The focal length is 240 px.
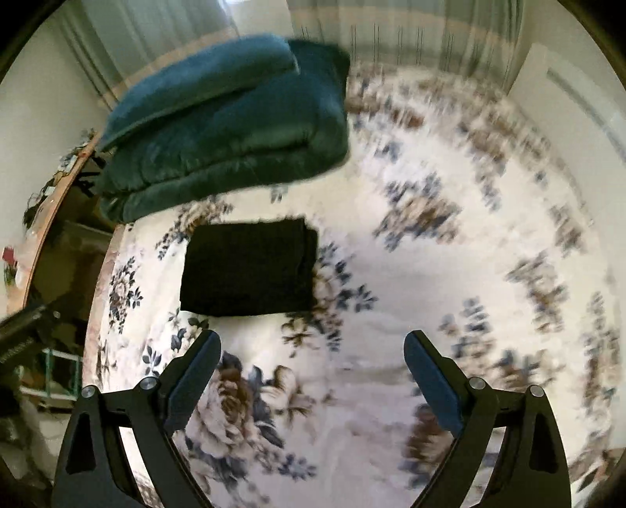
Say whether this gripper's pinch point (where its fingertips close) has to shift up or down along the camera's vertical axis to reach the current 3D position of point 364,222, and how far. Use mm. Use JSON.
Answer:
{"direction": "up", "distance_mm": 118}

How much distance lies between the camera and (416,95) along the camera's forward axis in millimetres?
655

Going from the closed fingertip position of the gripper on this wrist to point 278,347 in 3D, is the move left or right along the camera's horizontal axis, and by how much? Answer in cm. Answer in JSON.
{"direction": "left", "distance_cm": 5.9}

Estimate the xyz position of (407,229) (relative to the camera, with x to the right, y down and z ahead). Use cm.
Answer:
(19.2, -6.8, 46.1)

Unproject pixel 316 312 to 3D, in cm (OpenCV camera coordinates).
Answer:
(0.6, 8.5, 41.1)

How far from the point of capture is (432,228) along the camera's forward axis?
458 mm

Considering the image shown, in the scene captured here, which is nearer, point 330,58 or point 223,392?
point 223,392

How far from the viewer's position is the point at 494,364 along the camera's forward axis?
33.4cm

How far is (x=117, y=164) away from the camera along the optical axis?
421 mm

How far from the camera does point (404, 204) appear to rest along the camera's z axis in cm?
48.5

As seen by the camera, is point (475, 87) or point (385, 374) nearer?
point (385, 374)

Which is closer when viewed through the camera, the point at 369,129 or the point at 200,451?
the point at 200,451

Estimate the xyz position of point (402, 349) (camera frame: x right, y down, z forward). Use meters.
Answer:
(0.151, 0.146, 0.371)

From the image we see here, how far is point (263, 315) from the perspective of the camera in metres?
0.416

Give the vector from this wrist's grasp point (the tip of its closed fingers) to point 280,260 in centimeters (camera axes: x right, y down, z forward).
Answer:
(-5.4, -4.1, 26.4)

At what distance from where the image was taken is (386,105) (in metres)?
0.632

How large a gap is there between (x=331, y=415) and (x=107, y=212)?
0.770 metres

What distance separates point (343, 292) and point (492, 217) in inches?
16.15

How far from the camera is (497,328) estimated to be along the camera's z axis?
36.4 centimetres

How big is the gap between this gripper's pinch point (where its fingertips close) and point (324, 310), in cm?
28.7

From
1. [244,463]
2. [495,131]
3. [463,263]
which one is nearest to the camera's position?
[244,463]

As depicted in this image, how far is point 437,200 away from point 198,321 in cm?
56.6

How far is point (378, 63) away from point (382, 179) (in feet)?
2.596

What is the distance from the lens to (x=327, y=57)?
1.703 ft

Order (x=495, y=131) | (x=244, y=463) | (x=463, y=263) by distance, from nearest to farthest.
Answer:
(x=244, y=463)
(x=463, y=263)
(x=495, y=131)

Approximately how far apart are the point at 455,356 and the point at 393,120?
2.102 feet

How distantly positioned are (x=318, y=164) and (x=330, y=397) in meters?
0.451
